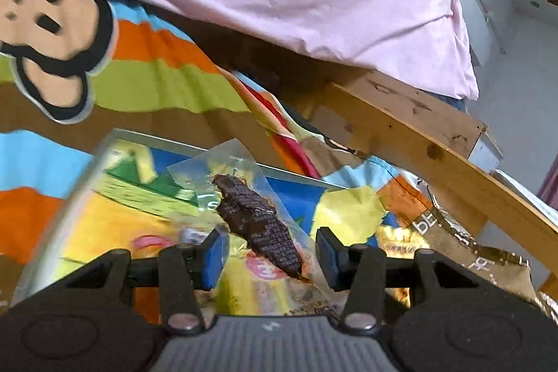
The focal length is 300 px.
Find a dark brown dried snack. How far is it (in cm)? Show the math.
Location: (249, 216)
Opposite edges: (246, 240), (275, 208)
Size in the image = √((275 − 246)² + (240 − 208)²) = 43 px
Actual size ≈ 2.2 cm
Distance = focal length × actual size / size in the image = 300 × 2.2 / 43 = 15.3 cm
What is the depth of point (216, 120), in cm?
39.4
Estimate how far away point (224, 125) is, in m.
0.394
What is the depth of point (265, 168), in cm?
36.5
